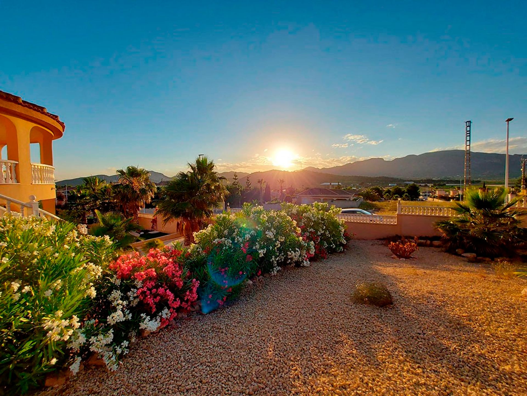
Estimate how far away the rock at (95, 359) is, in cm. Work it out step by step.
Edge pixels: (86, 362), (104, 362)
Real size ≈ 20.4 cm
Size in the image = 104 − 86 = 18 px
Focal length ≈ 230 px
Distance from the camera = focal length × real size ÷ size in the image = 230 × 20.4 ÷ 18 = 260.7 cm
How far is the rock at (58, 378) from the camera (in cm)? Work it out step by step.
Edge pixels: (44, 384), (69, 375)
Real size ≈ 27.0 cm
Size in the image = √((69 − 44)² + (384 − 375)²) = 27 px
Distance from the camera = focal length × real size ÷ size in the image = 230 × 27.0 ÷ 27 = 230.0 cm
